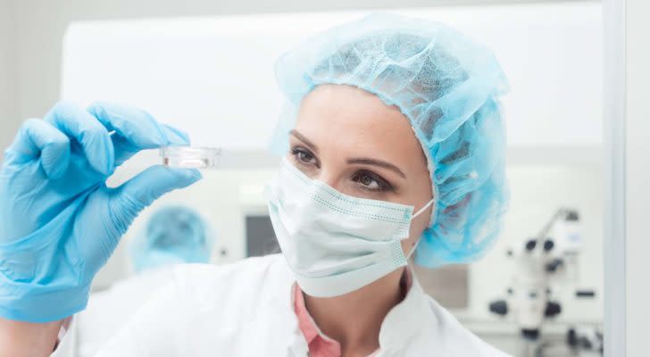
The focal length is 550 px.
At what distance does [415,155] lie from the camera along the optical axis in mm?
1109

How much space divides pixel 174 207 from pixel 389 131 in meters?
2.08

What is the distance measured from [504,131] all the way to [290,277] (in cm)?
58

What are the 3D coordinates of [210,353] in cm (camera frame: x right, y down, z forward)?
(-25, 38, 118)

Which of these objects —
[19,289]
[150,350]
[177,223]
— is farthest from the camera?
[177,223]

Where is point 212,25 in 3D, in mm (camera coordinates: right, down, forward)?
(-334, -453, 1620)

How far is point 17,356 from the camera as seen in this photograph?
990 millimetres

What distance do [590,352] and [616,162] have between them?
200 centimetres

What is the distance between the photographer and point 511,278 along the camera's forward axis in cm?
276

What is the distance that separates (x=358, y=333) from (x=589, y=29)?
3.63 feet

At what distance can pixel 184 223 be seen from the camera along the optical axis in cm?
289

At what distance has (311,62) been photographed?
1159 mm

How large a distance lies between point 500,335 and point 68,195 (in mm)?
2433

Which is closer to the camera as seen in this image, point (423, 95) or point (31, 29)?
point (423, 95)

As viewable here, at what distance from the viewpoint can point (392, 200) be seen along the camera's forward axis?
1099 mm

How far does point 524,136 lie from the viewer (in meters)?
1.68

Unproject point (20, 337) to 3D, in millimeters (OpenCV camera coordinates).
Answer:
(-558, 293, 1005)

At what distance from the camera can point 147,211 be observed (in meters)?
3.03

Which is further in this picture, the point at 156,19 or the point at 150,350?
the point at 156,19

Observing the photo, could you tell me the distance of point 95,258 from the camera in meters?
1.03

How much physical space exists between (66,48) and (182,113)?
38cm

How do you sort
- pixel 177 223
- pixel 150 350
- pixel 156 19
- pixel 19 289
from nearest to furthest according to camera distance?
pixel 19 289 → pixel 150 350 → pixel 156 19 → pixel 177 223

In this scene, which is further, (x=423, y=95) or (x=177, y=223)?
(x=177, y=223)
